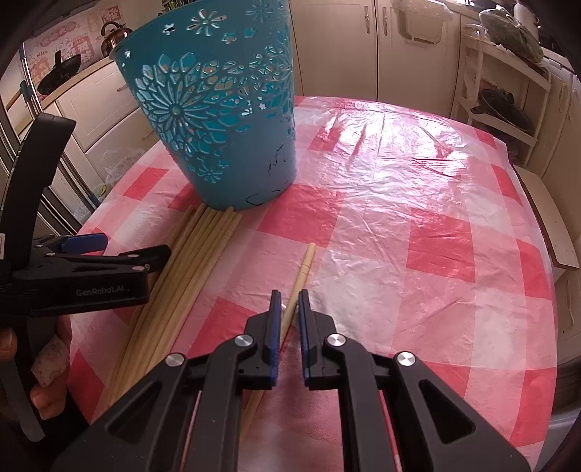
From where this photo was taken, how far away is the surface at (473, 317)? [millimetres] It's about 100 millimetres away.
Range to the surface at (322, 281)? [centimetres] The surface at (322, 281) sits about 13.7 centimetres away.
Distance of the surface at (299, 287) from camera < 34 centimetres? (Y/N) Y
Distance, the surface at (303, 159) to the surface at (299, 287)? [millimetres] Somewhere around 135 millimetres.
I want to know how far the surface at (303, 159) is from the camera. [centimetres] That's 21.3 centimetres.
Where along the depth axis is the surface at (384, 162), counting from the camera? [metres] Close to 0.196 metres.
